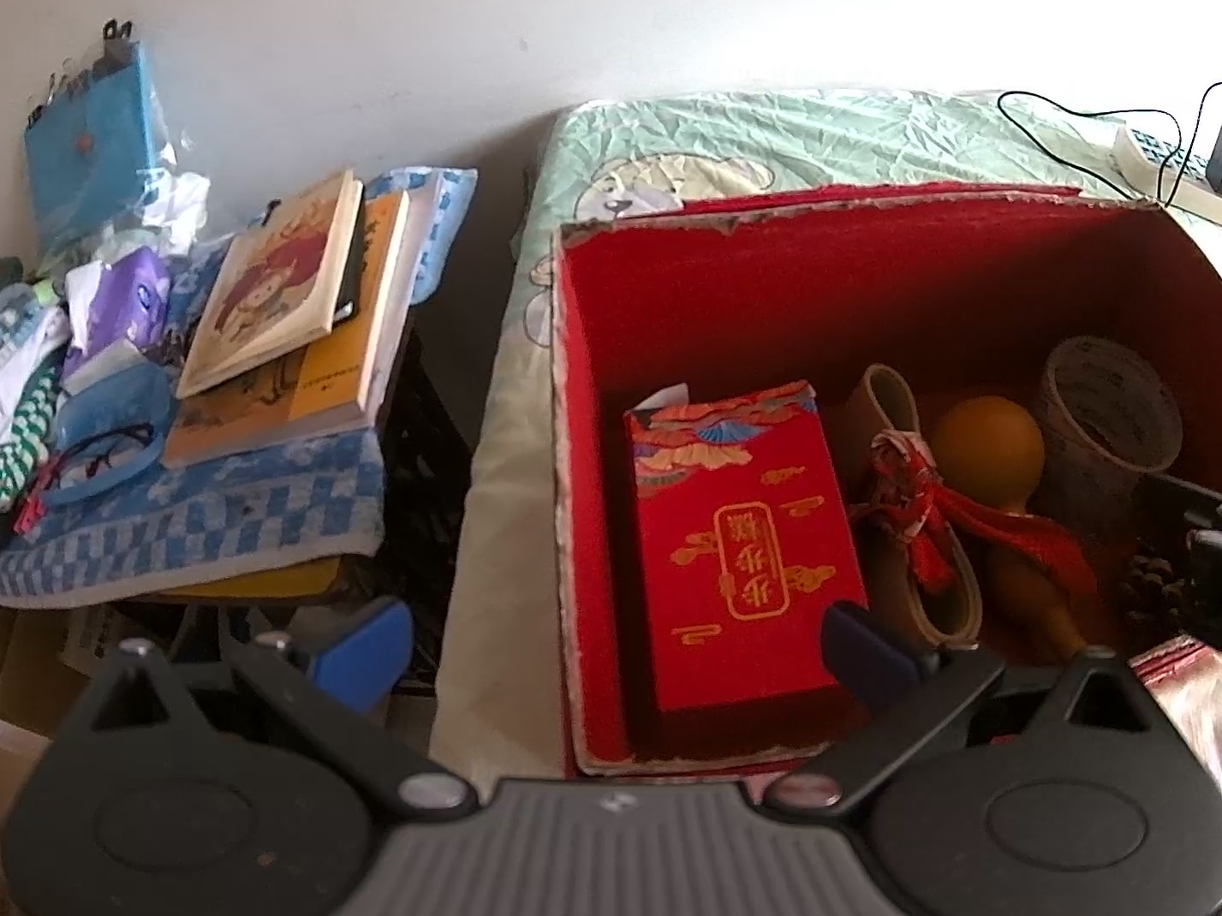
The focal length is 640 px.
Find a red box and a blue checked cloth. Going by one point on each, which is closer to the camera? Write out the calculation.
Red box: pixel (748, 551), depth ≈ 23.7 cm
Blue checked cloth: pixel (301, 501), depth ≈ 35.4 cm
Depths: 23.7 < 35.4
Answer: red box
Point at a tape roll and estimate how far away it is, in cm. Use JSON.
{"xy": [1109, 419], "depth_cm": 27.7}
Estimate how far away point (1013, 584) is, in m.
0.225
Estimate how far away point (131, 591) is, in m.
0.337
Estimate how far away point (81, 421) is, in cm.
40.3
